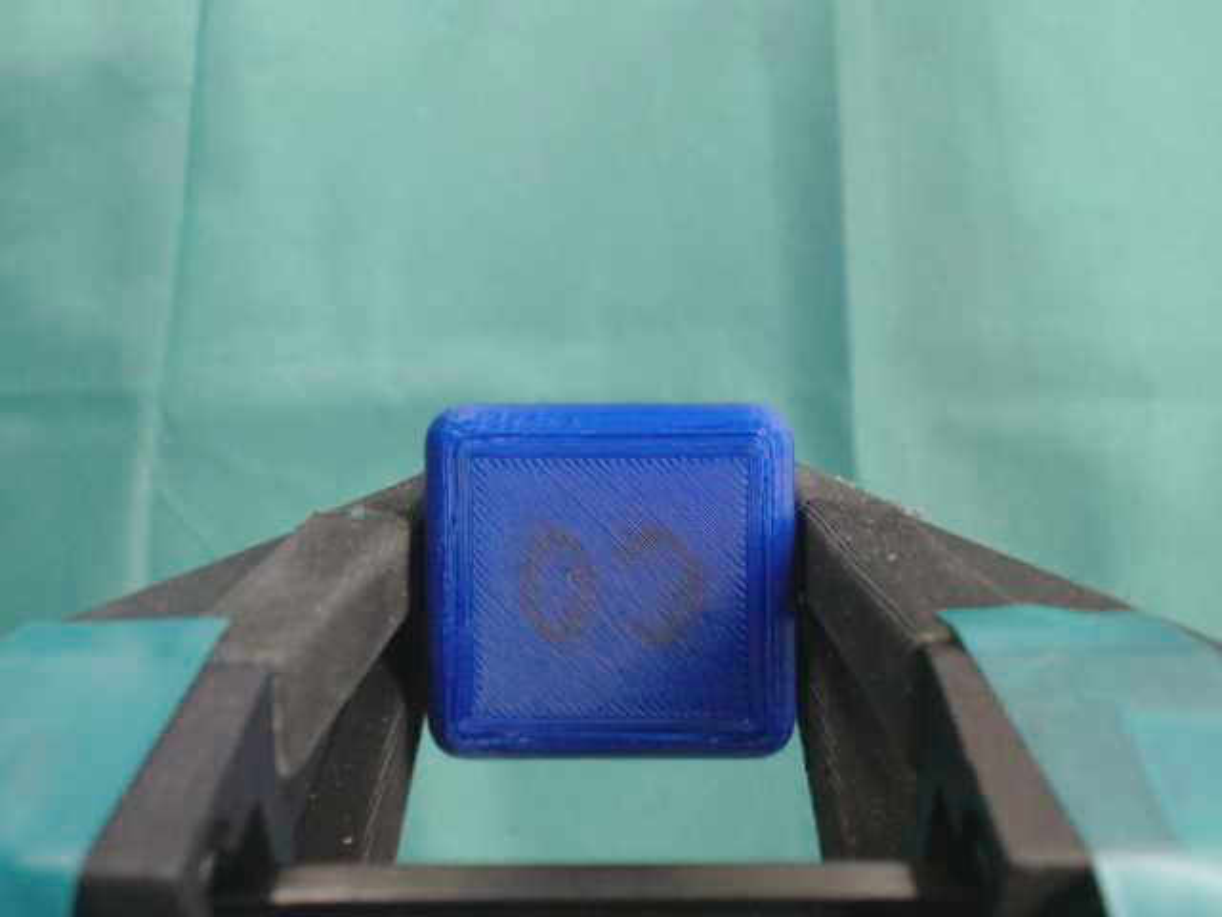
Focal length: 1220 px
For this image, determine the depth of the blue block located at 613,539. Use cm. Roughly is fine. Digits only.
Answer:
14
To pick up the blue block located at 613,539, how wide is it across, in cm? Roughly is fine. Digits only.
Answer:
4
